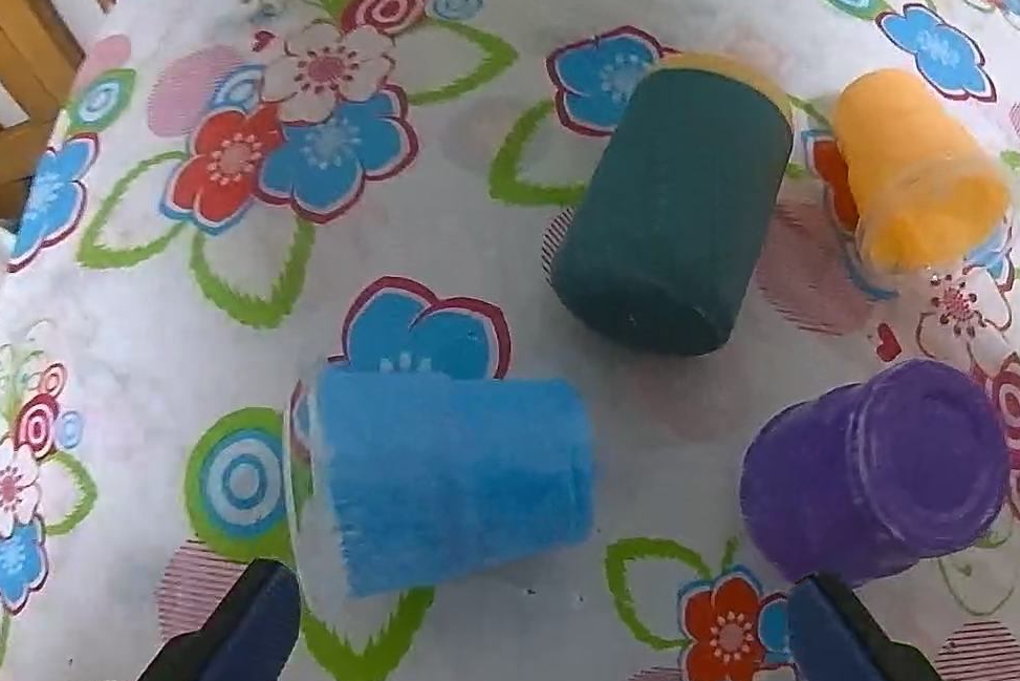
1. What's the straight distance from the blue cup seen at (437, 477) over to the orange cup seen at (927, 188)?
195mm
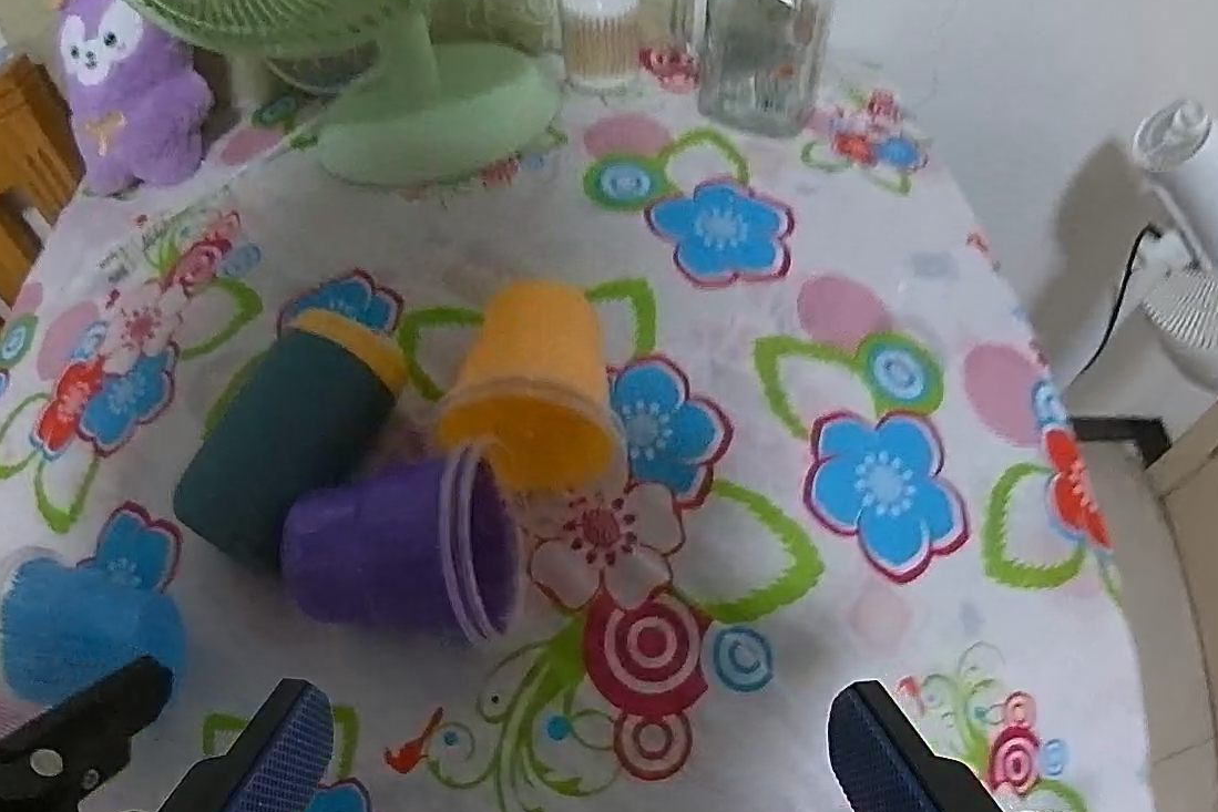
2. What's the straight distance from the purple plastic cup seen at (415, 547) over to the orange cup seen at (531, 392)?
66mm
